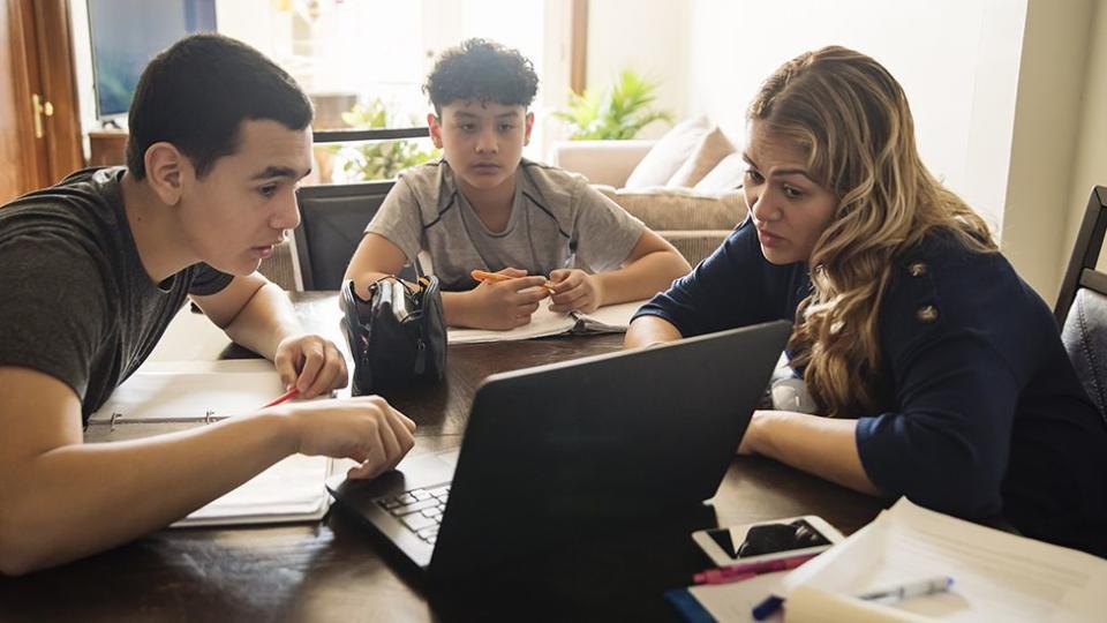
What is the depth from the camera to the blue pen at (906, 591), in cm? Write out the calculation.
Edge pixels: (860, 599), (954, 582)
True size across the view ≈ 7.0 cm
Size in pixels = √((954 - 860)² + (599 - 582)²) = 96 px
Focal length ≈ 1020 px
Depth = focal length · true size / size in pixels = 1020 · 7.0 / 96 = 74.4 cm
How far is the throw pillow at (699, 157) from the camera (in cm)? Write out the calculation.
Edge pixels: (668, 187), (726, 136)
True size across the view ≈ 30.2 cm
Size in pixels = √((726 - 668)² + (187 - 136)²) = 77 px
Depth = focal length · true size / size in pixels = 1020 · 30.2 / 77 = 400.1 cm
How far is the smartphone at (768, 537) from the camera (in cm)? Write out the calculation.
Edge pixels: (701, 550), (841, 532)
True size across the view ≈ 12.3 cm
Size in pixels = √((841 - 701)² + (550 - 532)²) = 141 px
Depth = focal length · true size / size in pixels = 1020 · 12.3 / 141 = 89.0 cm
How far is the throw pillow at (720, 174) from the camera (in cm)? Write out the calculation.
Edge pixels: (698, 192), (741, 153)
True size across the view ≈ 20.1 cm
Size in pixels = √((741 - 698)² + (192 - 153)²) = 58 px
Depth = focal length · true size / size in pixels = 1020 · 20.1 / 58 = 353.5 cm
